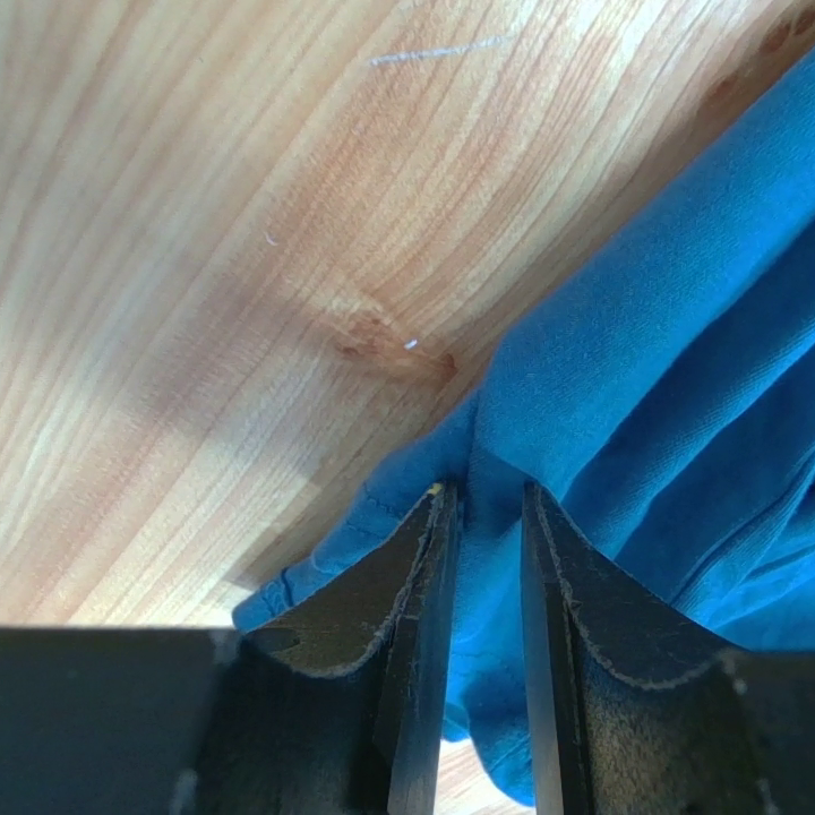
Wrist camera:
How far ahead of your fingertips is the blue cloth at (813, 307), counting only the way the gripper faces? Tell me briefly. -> Close to 2.1cm.
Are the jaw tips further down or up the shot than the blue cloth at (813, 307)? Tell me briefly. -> The jaw tips are further down in the shot.
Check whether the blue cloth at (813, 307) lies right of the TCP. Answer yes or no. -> yes
